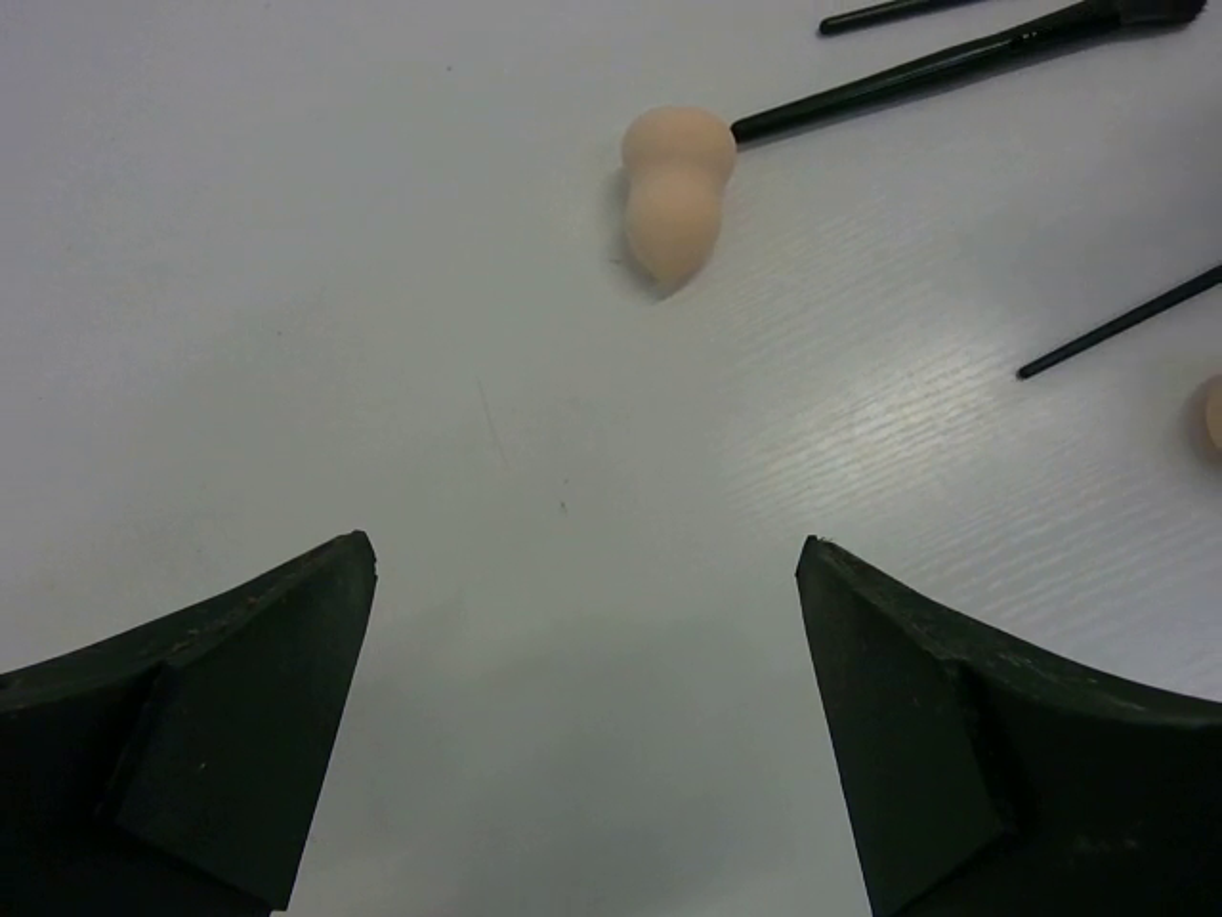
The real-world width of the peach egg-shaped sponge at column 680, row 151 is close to 3.2 cm.
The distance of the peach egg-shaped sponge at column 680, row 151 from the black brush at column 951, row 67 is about 10.9 cm.
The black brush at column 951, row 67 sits 26.8 cm from the camera.
